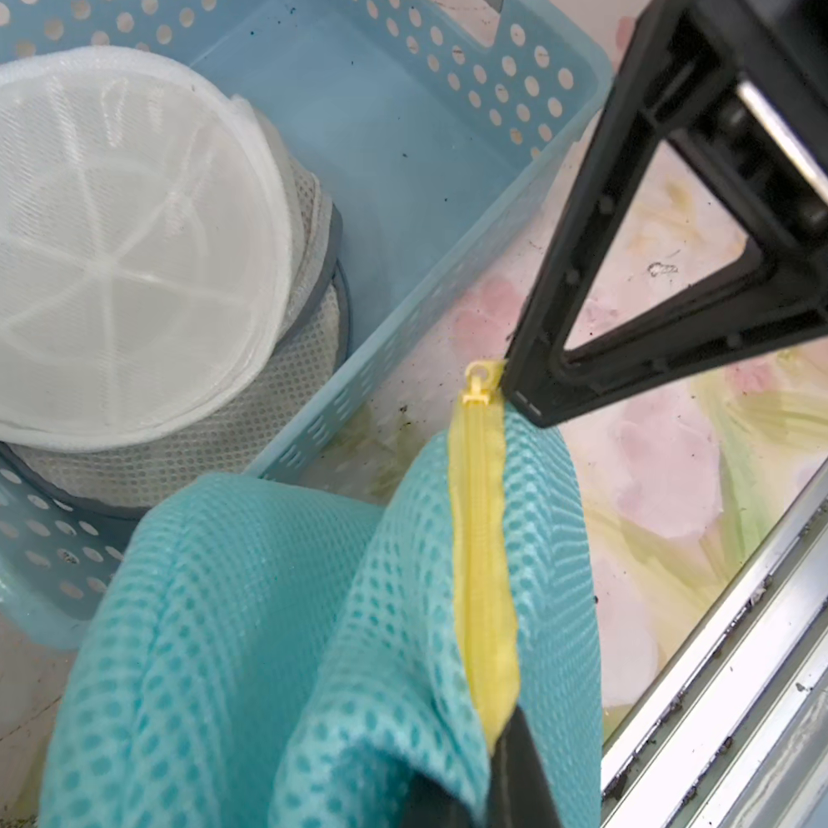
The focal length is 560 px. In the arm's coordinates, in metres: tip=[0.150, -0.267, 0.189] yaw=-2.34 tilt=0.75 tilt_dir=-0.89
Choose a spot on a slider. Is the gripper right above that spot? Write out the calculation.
Slider: pixel (482, 378)
Going straight down, the gripper lands at: (432, 645)
Error right in the picture ≈ 0.005 m
Error up in the picture ≈ 0.071 m
Picture right, in the arm's axes = (cos(yaw), sin(yaw)) = (cos(-2.34), sin(-2.34)) = (-0.696, -0.718)
Picture up, in the arm's axes = (-sin(yaw), cos(yaw)) = (0.718, -0.696)
Move = error right · picture right + error up · picture up = 0.005 · (-0.696, -0.718) + 0.071 · (0.718, -0.696) = (0.047, -0.053) m
Target = tip + move = (0.150, -0.267) + (0.047, -0.053) = (0.197, -0.320) m
Distance to move = √(0.047² + (-0.053)²) = 0.071 m
Lined up (within 0.02 m)? 0.071 ≥ 0.02, so no
